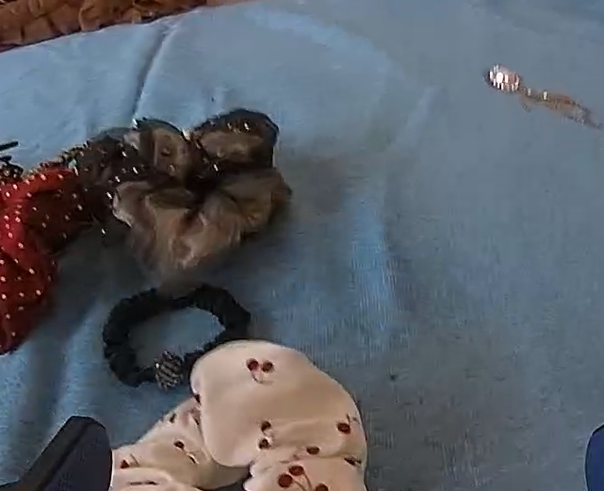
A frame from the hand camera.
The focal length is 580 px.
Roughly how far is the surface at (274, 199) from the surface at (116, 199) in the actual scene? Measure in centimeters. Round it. ~7 cm
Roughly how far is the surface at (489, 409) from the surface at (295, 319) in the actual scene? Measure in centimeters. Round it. ~8 cm
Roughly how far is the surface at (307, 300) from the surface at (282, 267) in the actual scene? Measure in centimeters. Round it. ~2 cm
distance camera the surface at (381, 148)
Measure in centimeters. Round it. That's 30 cm.
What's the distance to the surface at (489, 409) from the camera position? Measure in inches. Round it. It's about 7 in away.
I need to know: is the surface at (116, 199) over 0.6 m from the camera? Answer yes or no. No
